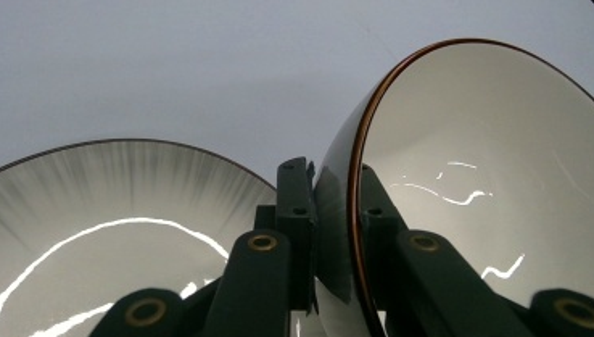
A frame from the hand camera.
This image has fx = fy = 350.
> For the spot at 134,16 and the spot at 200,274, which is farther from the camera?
The spot at 134,16.
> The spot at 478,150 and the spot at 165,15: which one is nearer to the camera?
The spot at 478,150.
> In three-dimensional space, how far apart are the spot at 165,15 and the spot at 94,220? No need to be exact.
Approx. 153mm.
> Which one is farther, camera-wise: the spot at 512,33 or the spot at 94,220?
The spot at 512,33.
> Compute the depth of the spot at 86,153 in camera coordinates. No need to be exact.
Approx. 149mm.
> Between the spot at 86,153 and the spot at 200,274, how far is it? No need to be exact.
Approx. 75mm.
